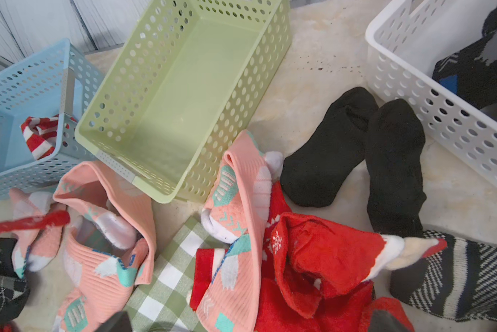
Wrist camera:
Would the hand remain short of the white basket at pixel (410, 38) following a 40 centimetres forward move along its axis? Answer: No
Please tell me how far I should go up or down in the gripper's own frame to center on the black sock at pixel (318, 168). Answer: 3.7 centimetres down
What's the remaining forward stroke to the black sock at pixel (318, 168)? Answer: About 20.9 centimetres
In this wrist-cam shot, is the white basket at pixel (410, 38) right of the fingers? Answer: Yes
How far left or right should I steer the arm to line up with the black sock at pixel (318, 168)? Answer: 7.9 centimetres right
